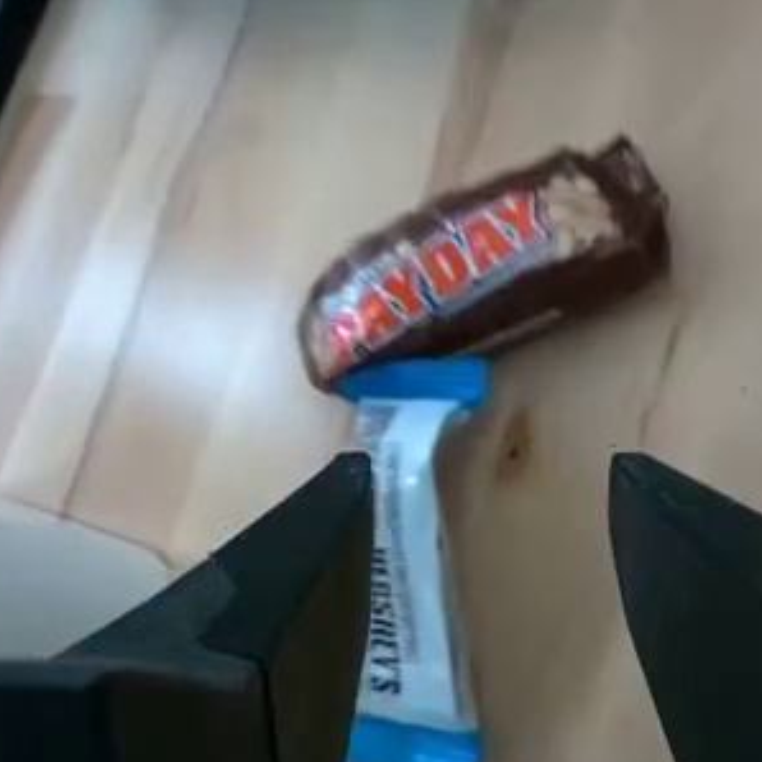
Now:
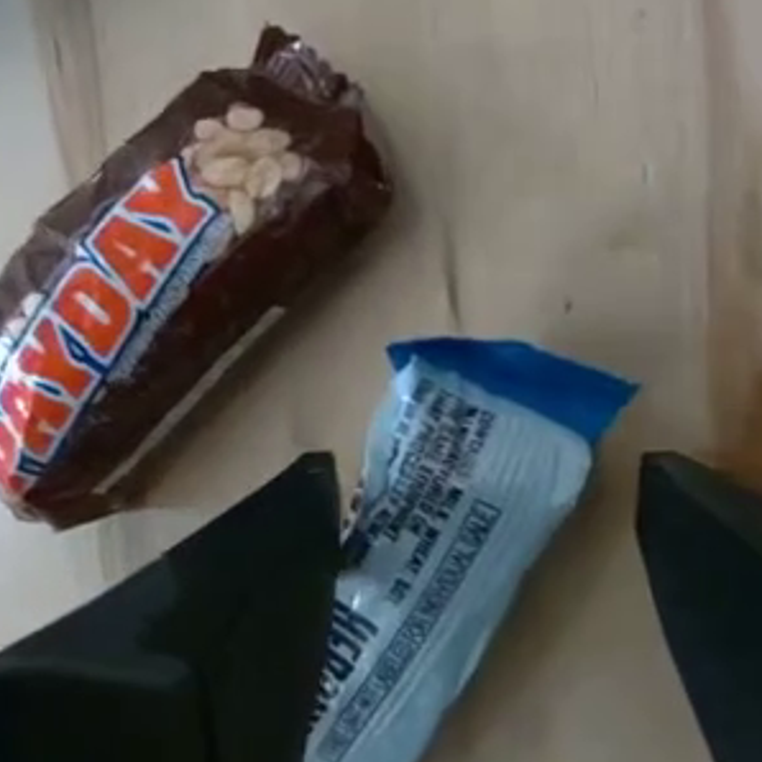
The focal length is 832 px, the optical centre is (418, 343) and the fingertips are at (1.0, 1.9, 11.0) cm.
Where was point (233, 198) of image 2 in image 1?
[563, 233]
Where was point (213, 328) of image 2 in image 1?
[514, 308]
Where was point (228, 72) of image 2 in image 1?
[581, 155]
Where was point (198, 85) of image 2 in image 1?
[559, 155]
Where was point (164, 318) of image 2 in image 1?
[489, 290]
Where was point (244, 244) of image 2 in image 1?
[558, 263]
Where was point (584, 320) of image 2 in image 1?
[750, 404]
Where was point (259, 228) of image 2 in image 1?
[572, 258]
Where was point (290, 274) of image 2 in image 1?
[577, 294]
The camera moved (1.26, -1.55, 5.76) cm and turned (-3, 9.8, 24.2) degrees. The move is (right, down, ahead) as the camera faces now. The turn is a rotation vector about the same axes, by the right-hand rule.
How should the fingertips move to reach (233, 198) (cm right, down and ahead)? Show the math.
In image 1: (563, 233)
Lens distortion: small
Corrected for the turn = (563, 233) rotated by (3, -9.8, -24.2) degrees = (357, 170)
Shift in x = 357 - 233 = 124 px
Pixels from centre = 357 - 418 = -61 px
Depth = (focal length * move right - pixels from centre * move ahead) / shift = (832 * 1.26 - (-61) * 5.76) / 124 = (1048.32 - (-351.36)) / 124 = 1399.68 / 124 = 11.3 cm
Right of the camera = (x - centre x) * depth / focal length = (233 - 418) * 11.3 / 832 = -2.5 cm
Down from the camera = (y - centre y) * depth / focal length = (198 - 343) * 11.3 / 832 = -2.0 cm
Offset = (right, down, depth) - fingertips = (-2.5, -2.0, 11.3) - (1.0, 1.9, 11.0) = (-3.5, -3.9, 0.3) cm
Would closing now pinch that exact spot? no
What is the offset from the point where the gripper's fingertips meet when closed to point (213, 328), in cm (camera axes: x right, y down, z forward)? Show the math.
In image 1: (514, 308)
Lens distortion: small
Corrected for the turn = (514, 308) rotated by (3, -9.8, -24.2) degrees = (344, 259)
Shift in x = 344 - 213 = 131 px
Pixels from centre = 344 - 418 = -74 px
Depth = (focal length * move right - pixels from centre * move ahead) / shift = (832 * 1.26 - (-74) * 5.76) / 131 = (1048.32 - (-426.24)) / 131 = 1474.56 / 131 = 11.3 cm
Right of the camera = (x - centre x) * depth / focal length = (213 - 418) * 11.3 / 832 = -2.8 cm
Down from the camera = (y - centre y) * depth / focal length = (328 - 343) * 11.3 / 832 = -0.2 cm
Offset = (right, down, depth) - fingertips = (-2.8, -0.2, 11.3) - (1.0, 1.9, 11.0) = (-3.8, -2.1, 0.3) cm
Would closing now pinch that exact spot? no
